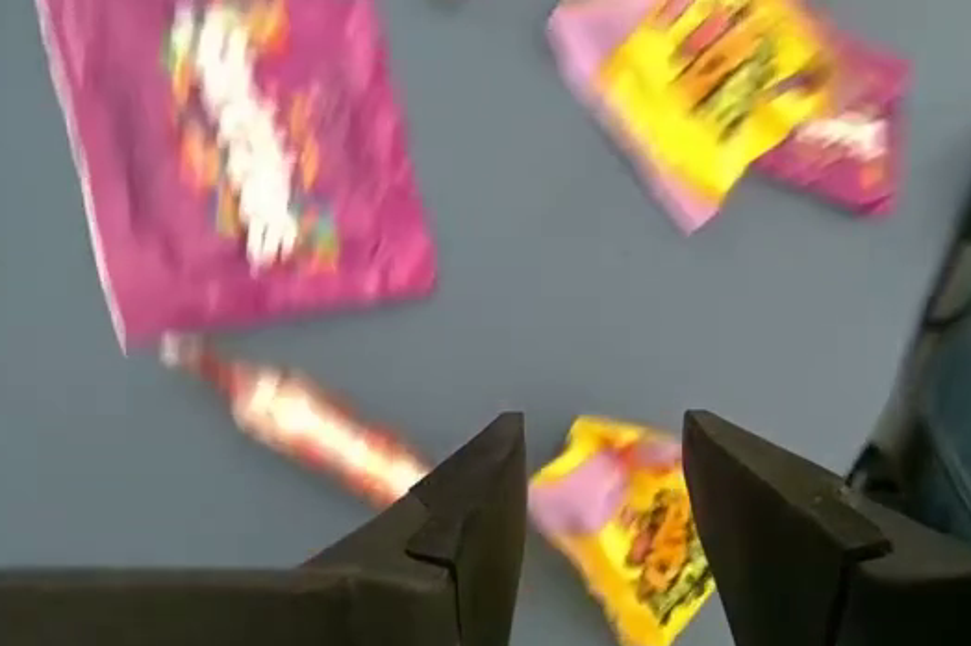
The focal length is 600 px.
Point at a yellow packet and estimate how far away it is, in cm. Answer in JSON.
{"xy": [630, 534], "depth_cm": 15.7}
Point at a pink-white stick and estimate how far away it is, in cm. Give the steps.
Position in the image: (310, 426)
Endpoints: (270, 447), (309, 379)
Apparent size = √((309 - 270)² + (447 - 379)²) = 78 px
Actual size ≈ 1.8 cm
Distance = focal length · actual size / apparent size = 600 · 1.8 / 78 = 13.8 cm
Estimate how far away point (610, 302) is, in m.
0.184
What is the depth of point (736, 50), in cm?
17.7
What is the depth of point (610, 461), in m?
0.157
